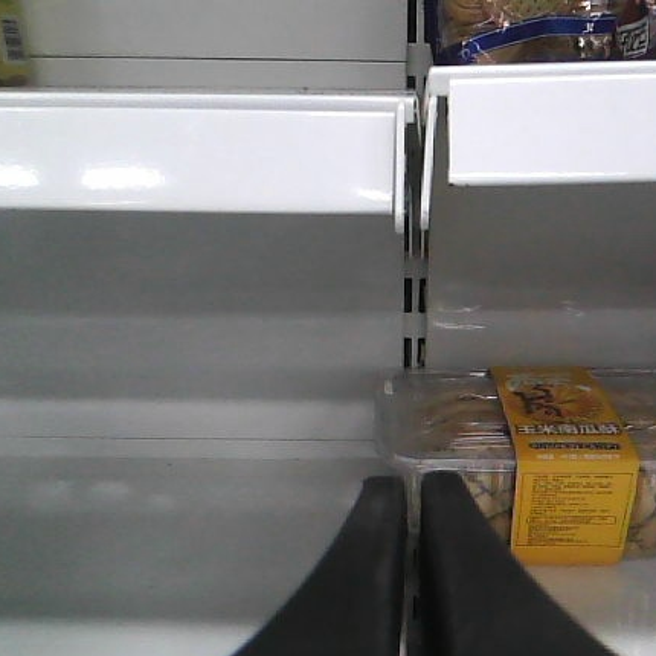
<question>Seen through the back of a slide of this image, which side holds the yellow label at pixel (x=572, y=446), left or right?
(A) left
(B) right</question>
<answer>A</answer>
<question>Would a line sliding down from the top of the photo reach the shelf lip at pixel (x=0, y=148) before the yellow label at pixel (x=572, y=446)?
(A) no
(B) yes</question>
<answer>B</answer>
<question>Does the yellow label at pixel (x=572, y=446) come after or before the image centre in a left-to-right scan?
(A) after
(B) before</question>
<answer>A</answer>
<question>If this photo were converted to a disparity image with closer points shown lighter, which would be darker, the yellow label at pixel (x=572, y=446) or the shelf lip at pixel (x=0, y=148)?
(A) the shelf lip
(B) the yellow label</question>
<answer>B</answer>
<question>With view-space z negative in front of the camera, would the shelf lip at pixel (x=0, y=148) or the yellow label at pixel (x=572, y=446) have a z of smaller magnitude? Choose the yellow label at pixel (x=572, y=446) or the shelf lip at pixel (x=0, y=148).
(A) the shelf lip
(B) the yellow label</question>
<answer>A</answer>
